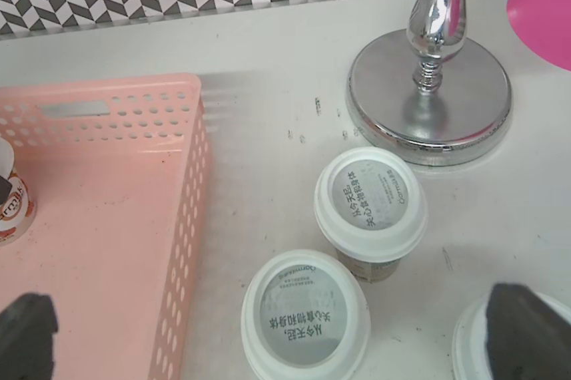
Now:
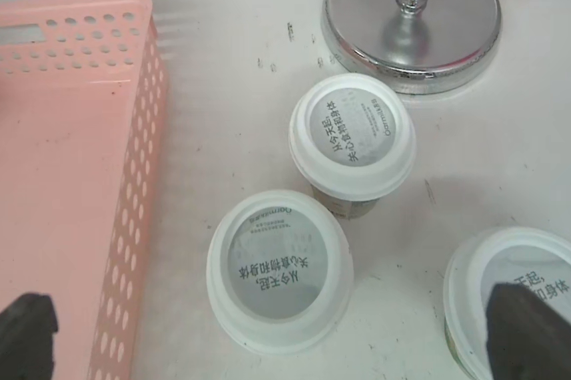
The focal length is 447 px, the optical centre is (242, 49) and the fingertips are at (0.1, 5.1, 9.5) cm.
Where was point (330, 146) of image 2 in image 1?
[350, 212]
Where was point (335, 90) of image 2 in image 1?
[355, 162]
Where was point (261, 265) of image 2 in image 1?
[289, 318]
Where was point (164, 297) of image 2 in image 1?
[205, 353]
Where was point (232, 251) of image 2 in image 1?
[264, 303]
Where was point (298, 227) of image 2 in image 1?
[321, 285]
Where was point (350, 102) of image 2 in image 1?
[368, 173]
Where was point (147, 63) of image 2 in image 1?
[195, 136]
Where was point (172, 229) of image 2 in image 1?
[212, 290]
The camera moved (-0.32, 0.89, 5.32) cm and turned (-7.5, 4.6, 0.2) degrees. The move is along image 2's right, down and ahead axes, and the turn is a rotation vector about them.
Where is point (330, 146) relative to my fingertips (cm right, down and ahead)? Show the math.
In image 1: (350, 212)
Lens distortion: small
With the camera's turn undone = (350, 212) rotated by (7.5, -4.6, -0.2) degrees = (310, 146)
Disparity in x = 310 - 330 = -20 px
Pixels from centre = 310 - 242 = 68 px
Depth = (focal length * move right - pixels from centre * move ahead) / disparity = (447 * (-0.32) - 68 * 5.32) / (-20) = (-143.04 - 361.76) / (-20) = -504.8 / (-20) = 25.2 cm
Right of the camera ≈ 5.0 cm
Down from the camera ≈ 5.1 cm
Offset = (right, down, depth) - fingertips = (5.0, 5.1, 25.2) - (0.1, 5.1, 9.5) = (4.9, 0.0, 15.7) cm
Between the fingers? no
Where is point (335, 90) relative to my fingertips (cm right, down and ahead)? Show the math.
In image 1: (355, 162)
Lens distortion: small
With the camera's turn undone = (355, 162) rotated by (7.5, -4.6, -0.2) degrees = (316, 100)
Disparity in x = 316 - 335 = -19 px
Pixels from centre = 316 - 242 = 74 px
Depth = (focal length * move right - pixels from centre * move ahead) / disparity = (447 * (-0.32) - 74 * 5.32) / (-19) = (-143.04 - 393.68) / (-19) = -536.72 / (-19) = 28.2 cm
Right of the camera ≈ 5.9 cm
Down from the camera ≈ 2.4 cm
Offset = (right, down, depth) - fingertips = (5.9, 2.4, 28.2) - (0.1, 5.1, 9.5) = (5.8, -2.7, 18.7) cm
Between the fingers? no
